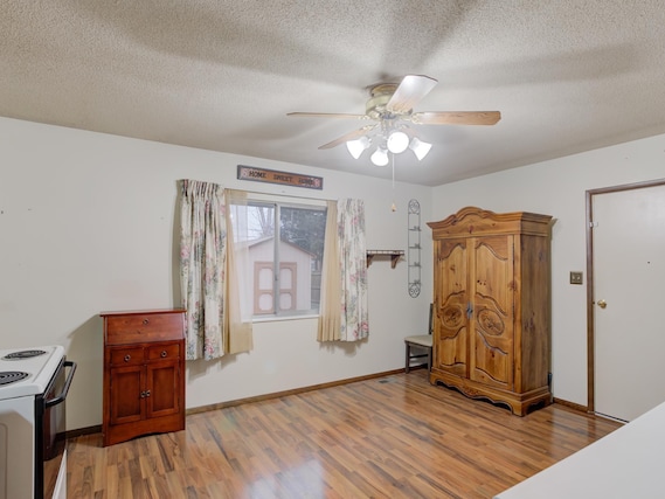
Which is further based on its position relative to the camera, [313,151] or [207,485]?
[313,151]

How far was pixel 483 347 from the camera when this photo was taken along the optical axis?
3.65m

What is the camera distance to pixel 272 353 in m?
3.77

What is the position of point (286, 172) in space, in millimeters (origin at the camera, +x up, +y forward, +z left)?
(809, 3904, 477)

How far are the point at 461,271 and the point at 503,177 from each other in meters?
1.22

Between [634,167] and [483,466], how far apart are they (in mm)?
2708

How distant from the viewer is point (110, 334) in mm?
2751

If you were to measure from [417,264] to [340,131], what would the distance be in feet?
8.27

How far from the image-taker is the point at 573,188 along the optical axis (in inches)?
138

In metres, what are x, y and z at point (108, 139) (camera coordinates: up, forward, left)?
(0.90, 3.06, 1.83)

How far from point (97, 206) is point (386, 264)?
3.06m

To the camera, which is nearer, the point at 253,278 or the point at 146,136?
the point at 146,136

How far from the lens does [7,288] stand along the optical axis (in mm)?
2702

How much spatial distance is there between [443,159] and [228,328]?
264 centimetres

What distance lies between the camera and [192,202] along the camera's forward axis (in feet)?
10.8

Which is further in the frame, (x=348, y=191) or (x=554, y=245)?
(x=348, y=191)

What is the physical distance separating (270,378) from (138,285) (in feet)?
5.04

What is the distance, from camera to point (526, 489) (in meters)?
0.87

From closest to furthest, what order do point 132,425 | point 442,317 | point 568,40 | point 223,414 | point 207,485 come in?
point 568,40 → point 207,485 → point 132,425 → point 223,414 → point 442,317

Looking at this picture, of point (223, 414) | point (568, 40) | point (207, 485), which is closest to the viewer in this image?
point (568, 40)

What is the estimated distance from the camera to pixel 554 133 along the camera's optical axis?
2920mm

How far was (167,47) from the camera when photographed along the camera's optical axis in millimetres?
1804

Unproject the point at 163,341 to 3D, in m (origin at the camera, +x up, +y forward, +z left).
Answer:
(-0.72, 2.92, 1.32)
